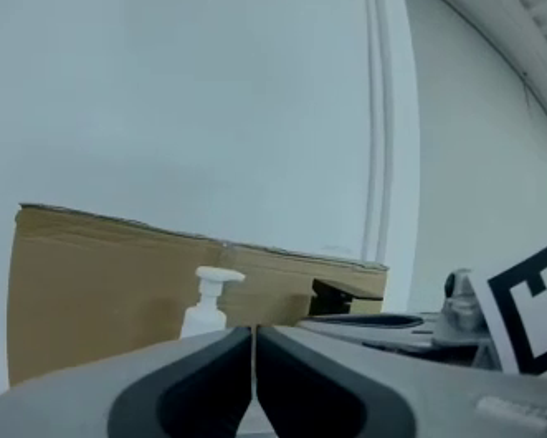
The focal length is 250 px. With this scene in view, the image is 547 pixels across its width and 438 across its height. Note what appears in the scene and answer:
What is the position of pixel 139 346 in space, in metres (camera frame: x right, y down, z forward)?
(-0.184, 0.180, 0.302)

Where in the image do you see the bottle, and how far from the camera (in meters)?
[210, 301], 0.257 meters

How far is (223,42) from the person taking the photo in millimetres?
396

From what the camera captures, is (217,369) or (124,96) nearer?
(217,369)

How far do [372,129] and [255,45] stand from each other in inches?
11.65

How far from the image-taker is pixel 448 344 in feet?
0.33

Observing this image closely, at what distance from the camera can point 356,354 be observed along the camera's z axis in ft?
0.26

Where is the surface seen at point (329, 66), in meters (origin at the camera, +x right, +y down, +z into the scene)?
(0.123, -0.323, 0.475)

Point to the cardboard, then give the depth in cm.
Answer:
(96, 280), 29.0 cm

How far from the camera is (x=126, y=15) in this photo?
0.33 meters

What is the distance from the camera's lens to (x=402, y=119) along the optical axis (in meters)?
0.50

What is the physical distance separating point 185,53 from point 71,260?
0.38 meters

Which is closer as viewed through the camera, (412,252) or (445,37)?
(412,252)

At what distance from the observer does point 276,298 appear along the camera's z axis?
0.37 meters

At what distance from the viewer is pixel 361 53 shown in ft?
1.69

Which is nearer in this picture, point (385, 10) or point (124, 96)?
point (124, 96)

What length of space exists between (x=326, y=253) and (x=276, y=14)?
50.8cm

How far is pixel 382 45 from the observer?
0.53 metres

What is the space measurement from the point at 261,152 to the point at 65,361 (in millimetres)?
444
